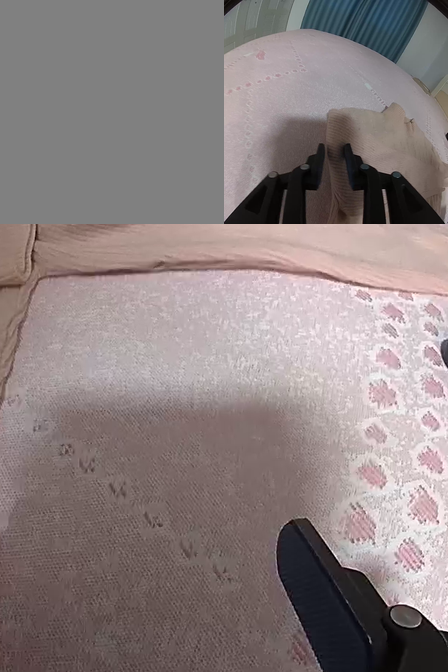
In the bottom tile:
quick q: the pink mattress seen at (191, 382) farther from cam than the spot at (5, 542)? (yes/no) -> Yes
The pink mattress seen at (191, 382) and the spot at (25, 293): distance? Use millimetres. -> 93 mm
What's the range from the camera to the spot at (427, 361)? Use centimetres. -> 21 cm
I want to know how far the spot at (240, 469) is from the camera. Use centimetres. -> 16 cm
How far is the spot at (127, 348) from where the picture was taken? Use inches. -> 7 in
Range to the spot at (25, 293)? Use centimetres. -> 19 cm
